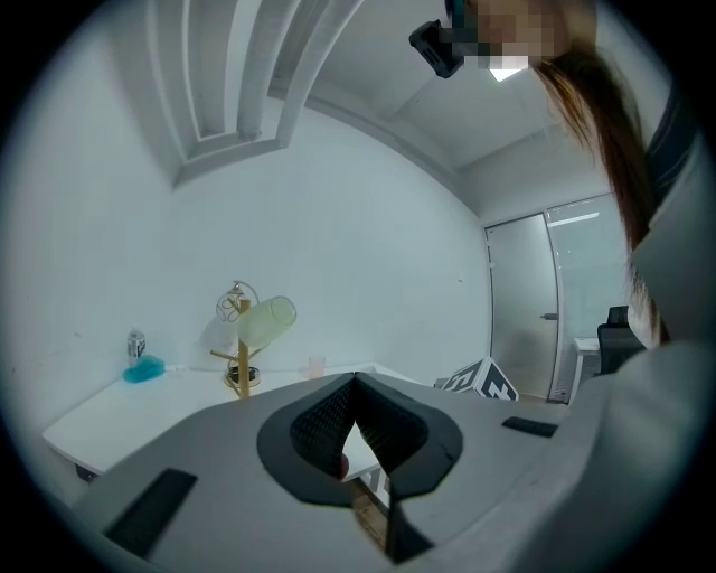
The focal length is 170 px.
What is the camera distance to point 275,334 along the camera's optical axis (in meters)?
0.26

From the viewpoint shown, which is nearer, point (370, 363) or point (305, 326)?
point (305, 326)

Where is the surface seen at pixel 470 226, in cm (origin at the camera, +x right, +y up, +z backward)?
(148.8, 79.9, -194.7)

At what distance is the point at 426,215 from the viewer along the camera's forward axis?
141.1cm

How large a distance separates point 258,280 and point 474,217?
2744 mm

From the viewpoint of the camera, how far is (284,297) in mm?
765

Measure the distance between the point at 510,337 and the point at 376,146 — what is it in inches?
110.99

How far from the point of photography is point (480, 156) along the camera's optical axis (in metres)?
1.92

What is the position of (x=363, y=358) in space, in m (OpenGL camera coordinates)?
(0.026, -0.429, -0.957)

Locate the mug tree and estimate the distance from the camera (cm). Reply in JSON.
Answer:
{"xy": [244, 375], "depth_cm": 27.9}

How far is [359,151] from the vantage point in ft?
3.53

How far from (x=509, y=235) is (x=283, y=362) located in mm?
2989

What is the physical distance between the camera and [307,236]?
2.763ft

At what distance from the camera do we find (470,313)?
67.69 inches

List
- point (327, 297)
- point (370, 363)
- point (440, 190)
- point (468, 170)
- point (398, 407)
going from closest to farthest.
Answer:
1. point (398, 407)
2. point (327, 297)
3. point (370, 363)
4. point (440, 190)
5. point (468, 170)

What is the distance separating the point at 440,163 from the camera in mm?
2031

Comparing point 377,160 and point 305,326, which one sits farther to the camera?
point 377,160

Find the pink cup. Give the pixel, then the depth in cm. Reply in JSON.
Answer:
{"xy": [317, 366], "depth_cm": 68.7}

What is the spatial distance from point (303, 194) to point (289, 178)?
12.4 cm
